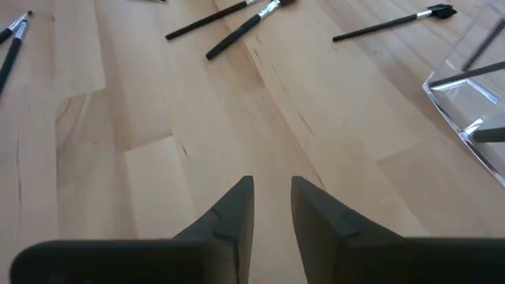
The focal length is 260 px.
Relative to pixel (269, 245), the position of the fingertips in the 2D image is higher.
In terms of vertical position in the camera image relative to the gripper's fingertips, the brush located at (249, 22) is further up.
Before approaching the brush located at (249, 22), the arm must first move 1.1 cm left and 8.2 cm up.
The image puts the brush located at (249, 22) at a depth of 28.1 cm.
